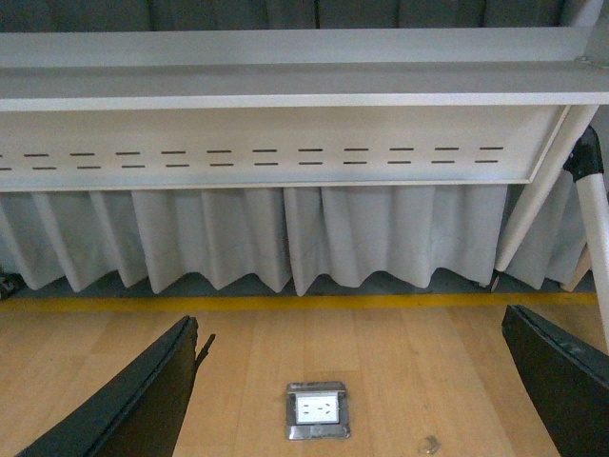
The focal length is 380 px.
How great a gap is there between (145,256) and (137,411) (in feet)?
3.177

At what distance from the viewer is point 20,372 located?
0.797 meters

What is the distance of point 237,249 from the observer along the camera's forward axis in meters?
0.949

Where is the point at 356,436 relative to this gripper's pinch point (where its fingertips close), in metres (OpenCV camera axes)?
(0.083, 0.339, 0.569)

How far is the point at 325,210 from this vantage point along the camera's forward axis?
85.6 cm

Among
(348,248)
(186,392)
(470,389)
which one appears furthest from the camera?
(348,248)

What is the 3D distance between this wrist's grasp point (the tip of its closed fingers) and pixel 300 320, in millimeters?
831

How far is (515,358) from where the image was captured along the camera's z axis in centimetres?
9.5

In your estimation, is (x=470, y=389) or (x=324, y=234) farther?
(x=324, y=234)

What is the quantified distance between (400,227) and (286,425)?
487 millimetres

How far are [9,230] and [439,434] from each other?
1.007 m

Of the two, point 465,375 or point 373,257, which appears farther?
point 373,257

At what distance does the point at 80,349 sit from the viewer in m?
0.844

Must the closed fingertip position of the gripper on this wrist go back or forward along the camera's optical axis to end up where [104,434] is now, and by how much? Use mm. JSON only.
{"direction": "back", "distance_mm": 38}

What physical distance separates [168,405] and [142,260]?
96.8cm

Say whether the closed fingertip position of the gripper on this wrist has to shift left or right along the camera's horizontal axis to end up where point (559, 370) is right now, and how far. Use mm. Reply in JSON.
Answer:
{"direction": "right", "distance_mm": 46}

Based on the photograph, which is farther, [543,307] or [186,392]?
[543,307]

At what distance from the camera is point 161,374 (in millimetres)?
79

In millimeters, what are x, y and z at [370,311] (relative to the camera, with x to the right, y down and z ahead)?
(160, 193, 929)

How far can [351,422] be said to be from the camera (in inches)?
27.34

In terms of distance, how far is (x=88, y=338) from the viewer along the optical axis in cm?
87.2

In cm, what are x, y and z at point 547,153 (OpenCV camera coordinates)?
(47.4, -15.5, 73.4)

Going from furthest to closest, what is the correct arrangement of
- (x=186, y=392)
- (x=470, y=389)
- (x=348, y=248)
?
1. (x=348, y=248)
2. (x=470, y=389)
3. (x=186, y=392)

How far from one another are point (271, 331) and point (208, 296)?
207 mm

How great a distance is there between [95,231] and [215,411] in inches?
21.12

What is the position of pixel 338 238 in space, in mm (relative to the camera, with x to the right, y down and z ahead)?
(77, 13, 886)

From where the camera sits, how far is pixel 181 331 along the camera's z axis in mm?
90
